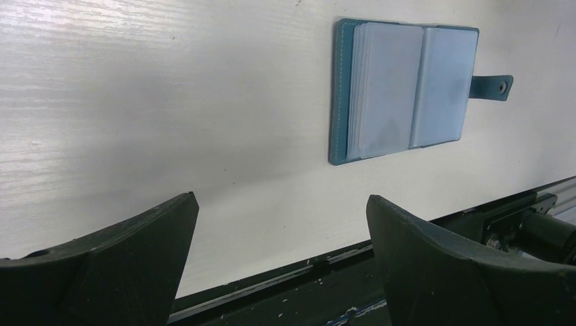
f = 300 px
(1) So how far away from us is point (434,28) in this picture?
[1] 0.230 m
[2] 0.411 m
Solution: 1
(2) Which is closer to where the photo was taken from, point (422,251) or point (9,191)?
[1] point (9,191)
[2] point (422,251)
Solution: 2
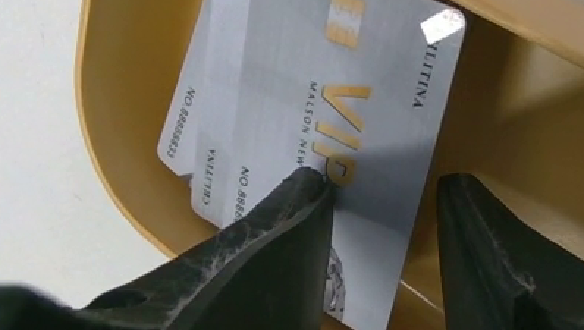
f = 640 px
(3) So how far away from us is point (398,31) in this picture?
[1] 0.127 m
[2] 0.267 m
Solution: 1
(4) Which is closer to where the photo was taken from, point (236,119) or point (555,30)?
[1] point (236,119)
[2] point (555,30)
Solution: 2
